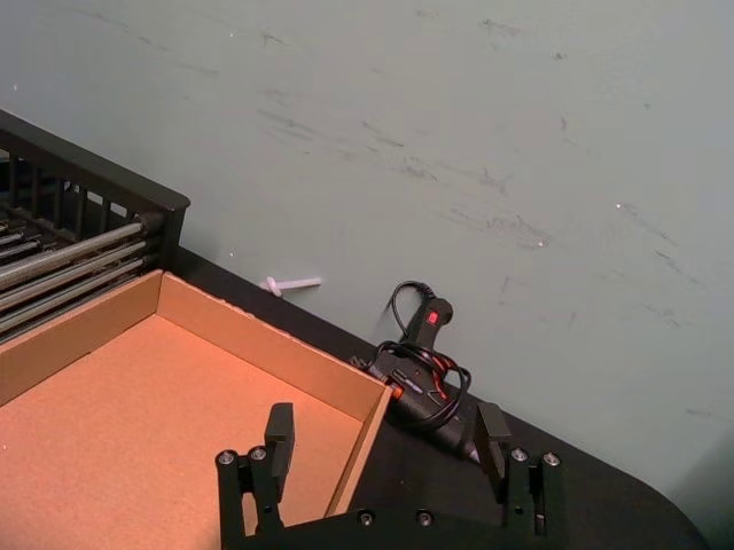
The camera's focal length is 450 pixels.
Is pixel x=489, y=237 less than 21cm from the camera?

no

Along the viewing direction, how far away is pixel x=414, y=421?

It's about 34.0cm away.

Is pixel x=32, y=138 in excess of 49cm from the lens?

no

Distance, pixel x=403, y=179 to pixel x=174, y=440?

Estimated: 26.2cm.

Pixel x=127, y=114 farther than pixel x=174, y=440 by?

17.3cm, approximately.

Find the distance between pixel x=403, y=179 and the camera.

Roughly 38.7cm.

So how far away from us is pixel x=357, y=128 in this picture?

It's roughly 38.4cm from the lens.

